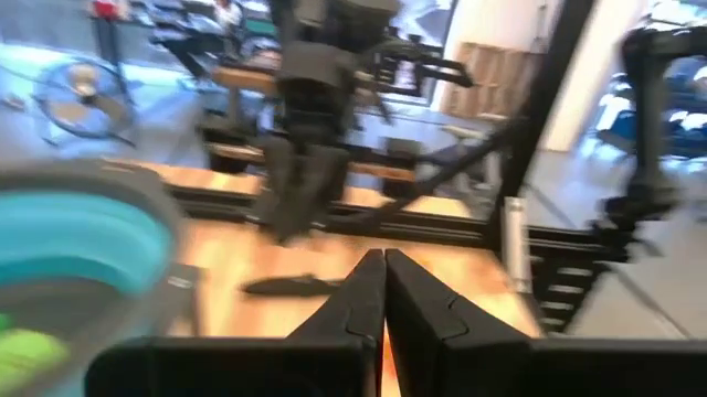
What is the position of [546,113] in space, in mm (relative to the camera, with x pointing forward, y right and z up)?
(519, 279, 130)

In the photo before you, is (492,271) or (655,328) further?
(655,328)

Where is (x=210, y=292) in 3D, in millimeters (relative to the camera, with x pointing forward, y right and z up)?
(451, -184, -115)

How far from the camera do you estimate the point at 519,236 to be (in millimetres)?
570

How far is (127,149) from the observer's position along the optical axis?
2606mm

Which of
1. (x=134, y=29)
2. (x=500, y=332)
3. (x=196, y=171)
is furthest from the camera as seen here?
(x=134, y=29)

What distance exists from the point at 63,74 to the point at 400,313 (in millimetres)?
3309

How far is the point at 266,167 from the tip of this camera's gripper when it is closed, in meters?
0.195

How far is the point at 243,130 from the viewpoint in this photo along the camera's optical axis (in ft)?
0.998

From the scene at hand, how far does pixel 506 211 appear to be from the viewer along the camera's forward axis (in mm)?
590

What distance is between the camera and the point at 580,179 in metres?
3.278

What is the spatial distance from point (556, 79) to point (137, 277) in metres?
0.547

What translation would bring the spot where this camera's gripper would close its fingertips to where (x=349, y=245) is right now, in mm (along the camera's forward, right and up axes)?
(476, -20, -52)

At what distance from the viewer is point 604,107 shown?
3.482m

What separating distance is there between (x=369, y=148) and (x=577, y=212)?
289.5cm

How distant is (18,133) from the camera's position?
8.385 feet

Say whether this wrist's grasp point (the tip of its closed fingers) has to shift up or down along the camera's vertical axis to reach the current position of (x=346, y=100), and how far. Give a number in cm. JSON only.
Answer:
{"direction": "up", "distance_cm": 10.1}

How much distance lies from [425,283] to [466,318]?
0.054ft

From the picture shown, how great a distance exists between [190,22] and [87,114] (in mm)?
1249

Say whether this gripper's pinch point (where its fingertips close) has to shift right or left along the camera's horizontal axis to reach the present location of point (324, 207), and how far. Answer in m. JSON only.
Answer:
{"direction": "left", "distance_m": 0.036}

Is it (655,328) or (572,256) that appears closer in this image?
(572,256)

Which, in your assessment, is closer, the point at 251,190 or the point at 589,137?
the point at 251,190

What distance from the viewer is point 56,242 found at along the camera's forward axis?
23.9cm

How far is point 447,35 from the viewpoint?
142.88 inches

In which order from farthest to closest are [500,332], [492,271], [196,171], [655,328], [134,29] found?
[134,29] > [655,328] > [196,171] > [492,271] > [500,332]

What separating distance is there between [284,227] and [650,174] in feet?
2.051

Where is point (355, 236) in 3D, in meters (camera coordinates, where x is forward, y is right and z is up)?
(0.611, -0.001, -0.059)
